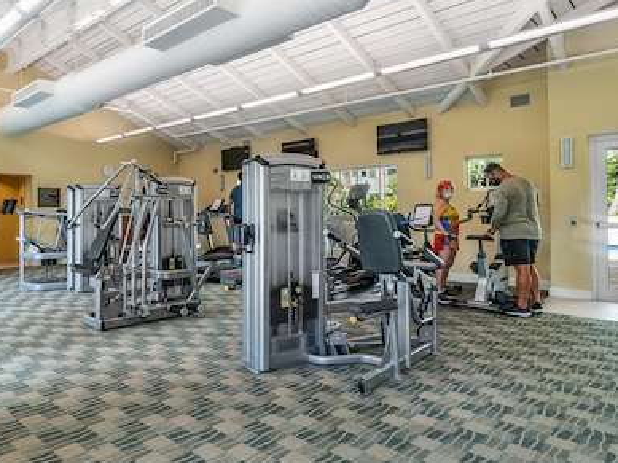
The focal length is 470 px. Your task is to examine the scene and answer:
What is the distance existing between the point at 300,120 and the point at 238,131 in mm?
2005

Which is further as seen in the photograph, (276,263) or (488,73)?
(488,73)

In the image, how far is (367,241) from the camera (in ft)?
12.2

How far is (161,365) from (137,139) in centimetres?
1095

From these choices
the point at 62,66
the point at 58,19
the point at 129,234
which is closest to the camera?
the point at 129,234

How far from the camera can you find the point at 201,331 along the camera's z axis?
15.7 ft

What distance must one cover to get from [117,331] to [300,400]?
254cm

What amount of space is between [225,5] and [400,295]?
128 inches

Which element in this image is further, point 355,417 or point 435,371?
point 435,371

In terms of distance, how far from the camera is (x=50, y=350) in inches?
154

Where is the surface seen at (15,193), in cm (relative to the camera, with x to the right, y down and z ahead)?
(-790, -103, 1166)

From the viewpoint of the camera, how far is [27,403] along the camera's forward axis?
279 centimetres

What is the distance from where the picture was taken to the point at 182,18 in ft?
16.0

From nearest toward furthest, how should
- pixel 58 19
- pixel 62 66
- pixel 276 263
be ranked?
pixel 276 263 < pixel 58 19 < pixel 62 66

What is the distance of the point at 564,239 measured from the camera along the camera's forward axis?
7410mm

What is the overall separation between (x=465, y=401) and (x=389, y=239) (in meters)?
1.18

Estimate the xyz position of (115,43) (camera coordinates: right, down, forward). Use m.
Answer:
(-3.97, -3.85, 9.10)

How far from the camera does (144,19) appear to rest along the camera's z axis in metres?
8.05

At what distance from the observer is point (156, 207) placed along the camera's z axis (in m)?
5.22

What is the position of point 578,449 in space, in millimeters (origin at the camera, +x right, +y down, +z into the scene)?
(1324, 1088, 2578)

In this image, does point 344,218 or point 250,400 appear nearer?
point 250,400

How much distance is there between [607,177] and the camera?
23.5ft

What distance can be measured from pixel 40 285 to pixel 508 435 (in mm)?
6875
